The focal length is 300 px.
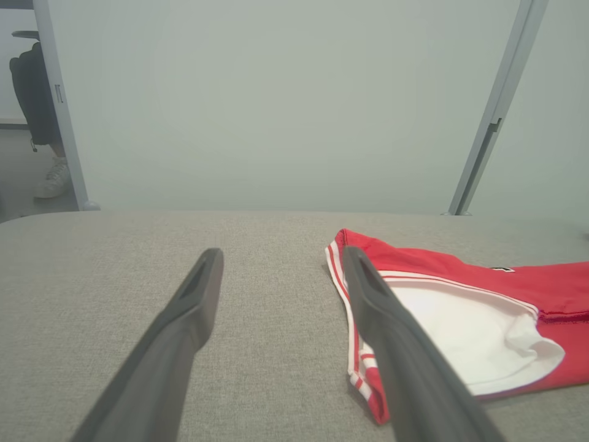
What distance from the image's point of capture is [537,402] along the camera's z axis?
20.7 centimetres

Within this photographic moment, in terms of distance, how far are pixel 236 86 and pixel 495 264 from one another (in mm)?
579

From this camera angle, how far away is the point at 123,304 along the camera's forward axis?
0.829 ft

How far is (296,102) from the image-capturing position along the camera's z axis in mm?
686

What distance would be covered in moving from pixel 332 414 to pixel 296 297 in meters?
0.108

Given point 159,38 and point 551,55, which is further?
point 551,55

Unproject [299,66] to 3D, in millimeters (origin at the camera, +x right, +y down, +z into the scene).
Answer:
(11, -329, 654)

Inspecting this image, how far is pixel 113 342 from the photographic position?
0.218 m

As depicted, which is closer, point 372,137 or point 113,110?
point 113,110

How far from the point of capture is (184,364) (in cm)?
6.8

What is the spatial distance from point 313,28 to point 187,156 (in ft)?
1.265

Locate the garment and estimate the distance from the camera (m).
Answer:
[569,294], 0.305 m

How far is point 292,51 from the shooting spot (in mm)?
638

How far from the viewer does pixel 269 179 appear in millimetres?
761

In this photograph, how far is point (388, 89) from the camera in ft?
2.300

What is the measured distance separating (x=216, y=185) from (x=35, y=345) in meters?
0.568

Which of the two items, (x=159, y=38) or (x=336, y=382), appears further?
(x=159, y=38)

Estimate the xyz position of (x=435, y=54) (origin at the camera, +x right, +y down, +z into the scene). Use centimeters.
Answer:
(31.3, -36.9, 68.1)
